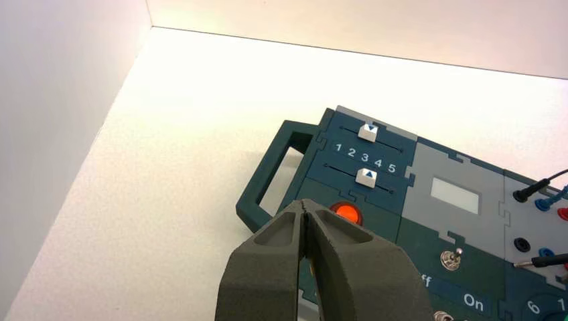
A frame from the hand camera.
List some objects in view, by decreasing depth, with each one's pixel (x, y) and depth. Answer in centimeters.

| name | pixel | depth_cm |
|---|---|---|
| black probe cable | [521, 196] | 30.0 |
| dark green control panel | [455, 215] | 28.6 |

